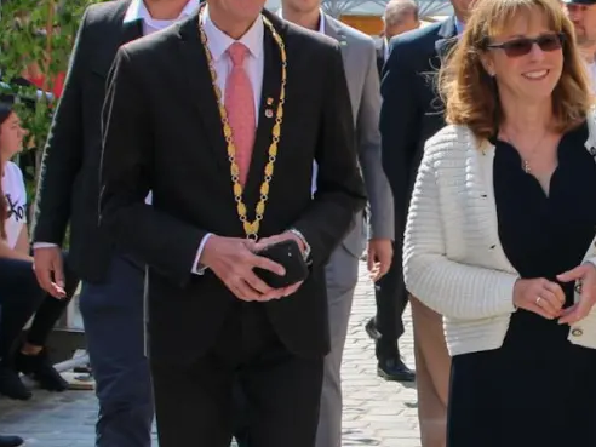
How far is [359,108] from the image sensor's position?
22.0 feet

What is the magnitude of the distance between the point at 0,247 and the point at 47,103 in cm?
95

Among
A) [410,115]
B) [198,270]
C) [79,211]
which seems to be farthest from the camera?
[410,115]

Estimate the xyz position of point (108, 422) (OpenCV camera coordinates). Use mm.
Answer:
(-561, 591, 5808)

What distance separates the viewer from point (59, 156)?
5931mm

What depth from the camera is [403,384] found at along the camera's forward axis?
419 inches

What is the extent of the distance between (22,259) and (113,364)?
4020 mm

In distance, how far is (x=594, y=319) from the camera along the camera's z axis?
15.4ft

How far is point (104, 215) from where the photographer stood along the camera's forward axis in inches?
188

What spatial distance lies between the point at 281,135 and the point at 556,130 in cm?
68

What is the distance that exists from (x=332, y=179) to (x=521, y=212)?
0.51 meters

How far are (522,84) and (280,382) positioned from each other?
94 centimetres

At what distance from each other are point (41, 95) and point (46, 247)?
4.54 m

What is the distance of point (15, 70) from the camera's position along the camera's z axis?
10.1 metres

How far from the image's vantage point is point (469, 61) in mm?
4826

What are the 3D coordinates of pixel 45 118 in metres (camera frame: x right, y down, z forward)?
(-1.31, -0.55, 10.29)

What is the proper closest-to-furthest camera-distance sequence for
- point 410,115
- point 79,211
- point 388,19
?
point 79,211 → point 410,115 → point 388,19

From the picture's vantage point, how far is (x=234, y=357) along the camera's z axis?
469 cm

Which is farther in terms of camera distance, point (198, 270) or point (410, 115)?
point (410, 115)

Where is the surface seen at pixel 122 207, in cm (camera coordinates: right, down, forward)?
(-42, -4, 474)

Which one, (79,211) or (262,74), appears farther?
(79,211)

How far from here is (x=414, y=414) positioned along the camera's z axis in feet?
31.6

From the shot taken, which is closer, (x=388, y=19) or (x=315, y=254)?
(x=315, y=254)
